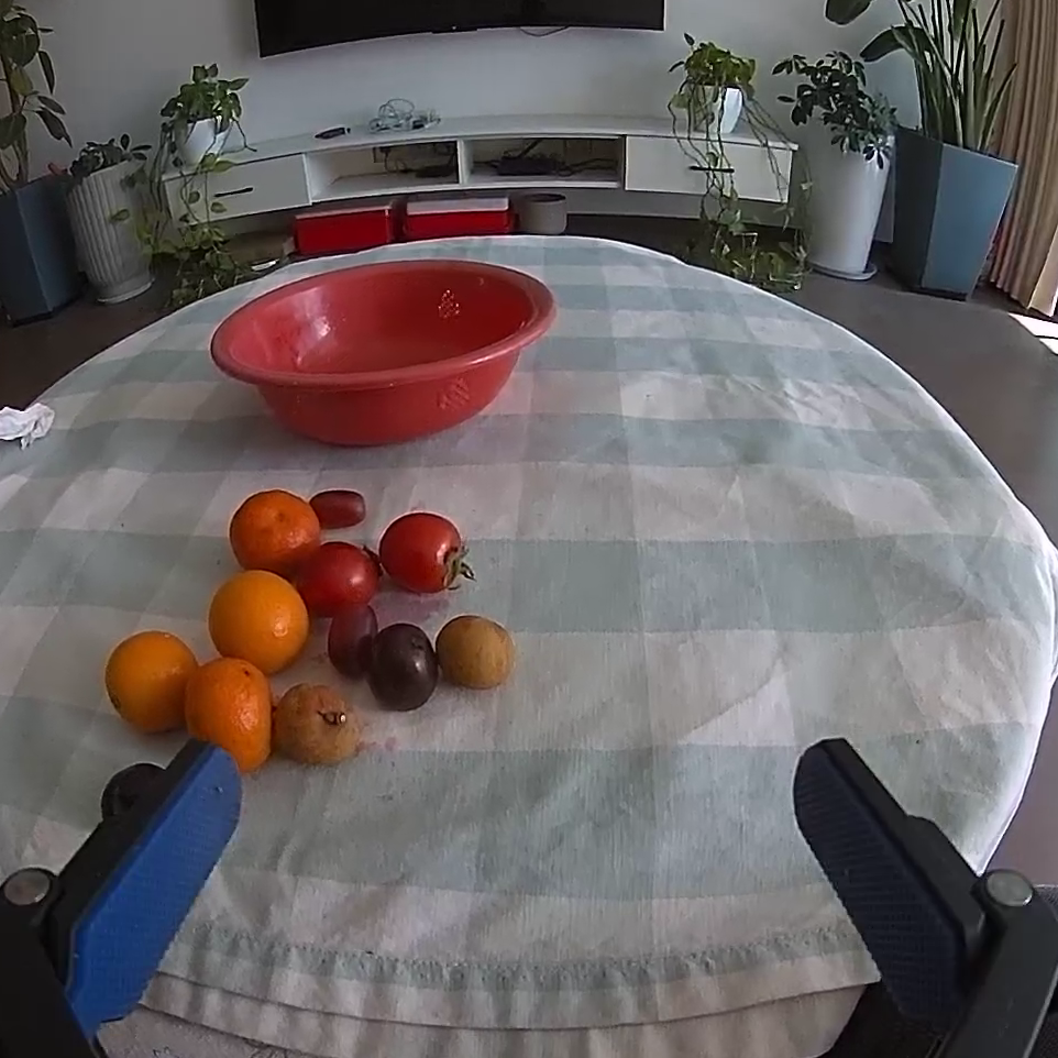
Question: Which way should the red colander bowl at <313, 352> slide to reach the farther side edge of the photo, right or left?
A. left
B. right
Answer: B

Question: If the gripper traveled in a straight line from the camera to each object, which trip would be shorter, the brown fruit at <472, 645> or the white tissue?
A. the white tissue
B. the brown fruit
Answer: B

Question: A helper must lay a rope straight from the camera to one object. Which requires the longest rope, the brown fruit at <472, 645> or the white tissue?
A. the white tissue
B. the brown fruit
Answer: A

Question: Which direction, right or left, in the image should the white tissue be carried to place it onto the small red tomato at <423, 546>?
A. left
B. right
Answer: B

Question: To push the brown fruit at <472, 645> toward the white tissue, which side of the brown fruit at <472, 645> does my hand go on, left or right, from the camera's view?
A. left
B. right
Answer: B

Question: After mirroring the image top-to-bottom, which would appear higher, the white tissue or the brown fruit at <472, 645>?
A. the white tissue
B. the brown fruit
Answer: B

